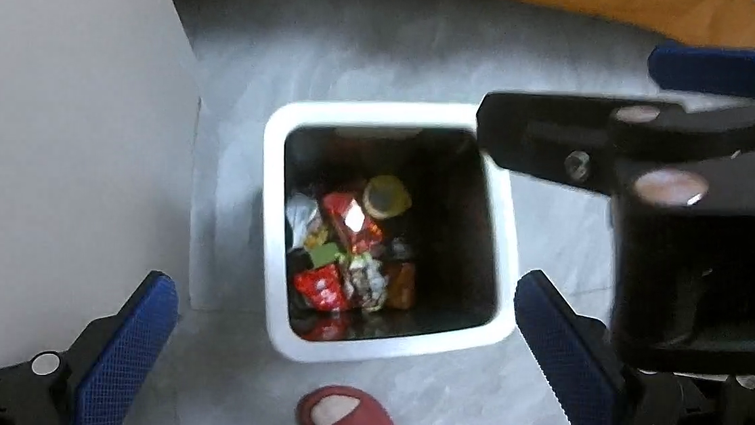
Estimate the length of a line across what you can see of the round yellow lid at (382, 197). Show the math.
Actual size ≈ 6.3 cm
Endpoints: (361, 205), (407, 189)
Apparent size = sqrt((407 - 361)^2 + (205 - 189)^2) = 49 px
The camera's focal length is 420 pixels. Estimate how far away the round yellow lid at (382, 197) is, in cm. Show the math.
Depth = focal length * actual size / apparent size = 420 * 6.3 / 49 = 54.0 cm
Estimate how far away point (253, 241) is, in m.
0.597
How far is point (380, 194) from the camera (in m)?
0.536
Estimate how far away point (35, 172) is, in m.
0.172
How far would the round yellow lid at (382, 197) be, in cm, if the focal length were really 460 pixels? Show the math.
Depth = focal length * actual size / apparent size = 460 * 6.3 / 49 = 59.1 cm
